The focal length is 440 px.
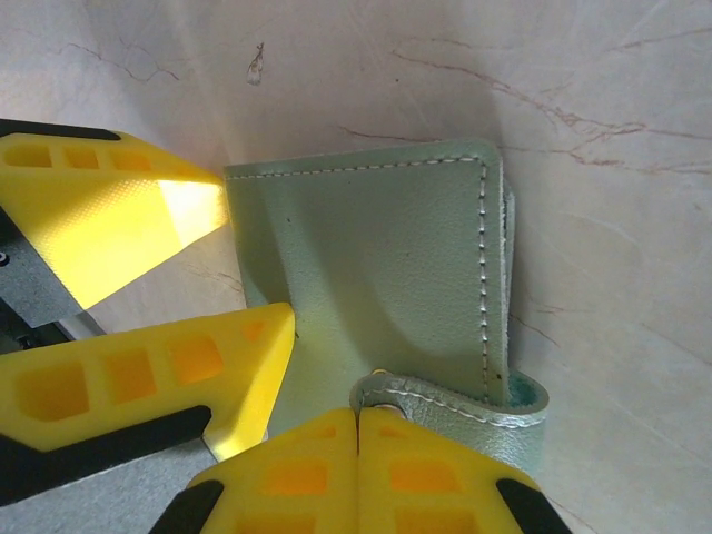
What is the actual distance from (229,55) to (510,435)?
0.118 metres

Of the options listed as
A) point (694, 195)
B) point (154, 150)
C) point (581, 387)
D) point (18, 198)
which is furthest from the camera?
point (154, 150)

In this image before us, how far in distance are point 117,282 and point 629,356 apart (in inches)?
5.55

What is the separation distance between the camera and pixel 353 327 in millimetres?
100

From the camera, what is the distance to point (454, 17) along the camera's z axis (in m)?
0.082

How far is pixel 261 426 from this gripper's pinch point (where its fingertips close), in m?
0.022

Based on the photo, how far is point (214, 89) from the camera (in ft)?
0.426

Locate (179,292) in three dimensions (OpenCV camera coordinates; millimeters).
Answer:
(-71, 10, 182)

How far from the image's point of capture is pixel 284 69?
4.37 inches

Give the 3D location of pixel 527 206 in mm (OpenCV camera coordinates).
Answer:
(34, -12, 84)

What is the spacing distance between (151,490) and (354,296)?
53 millimetres

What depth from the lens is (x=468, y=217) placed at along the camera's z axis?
0.076 meters

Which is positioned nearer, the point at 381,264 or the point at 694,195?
the point at 694,195

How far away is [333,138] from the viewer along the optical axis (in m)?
0.108

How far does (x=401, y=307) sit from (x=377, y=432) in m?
0.025

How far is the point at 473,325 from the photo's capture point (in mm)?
81

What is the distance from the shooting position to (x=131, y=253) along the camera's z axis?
0.443ft

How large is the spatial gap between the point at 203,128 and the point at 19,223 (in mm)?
58

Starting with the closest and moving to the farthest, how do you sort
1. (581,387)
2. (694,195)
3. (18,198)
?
(694,195)
(581,387)
(18,198)

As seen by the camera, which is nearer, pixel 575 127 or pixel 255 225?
pixel 575 127

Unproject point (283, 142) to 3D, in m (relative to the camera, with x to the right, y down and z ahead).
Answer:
(-0.018, -0.034, 0.119)

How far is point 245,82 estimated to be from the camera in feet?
0.397

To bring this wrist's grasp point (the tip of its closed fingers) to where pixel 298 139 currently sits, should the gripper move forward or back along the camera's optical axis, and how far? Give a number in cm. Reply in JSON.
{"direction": "forward", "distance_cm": 2.2}

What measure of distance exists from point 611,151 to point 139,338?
92 millimetres

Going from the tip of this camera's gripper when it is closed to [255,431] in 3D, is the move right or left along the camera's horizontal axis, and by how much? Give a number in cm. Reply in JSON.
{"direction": "left", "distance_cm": 2.2}

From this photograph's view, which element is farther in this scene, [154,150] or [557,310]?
[154,150]

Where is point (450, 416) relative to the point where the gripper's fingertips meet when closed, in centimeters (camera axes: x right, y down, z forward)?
(1.8, -0.6, -0.7)
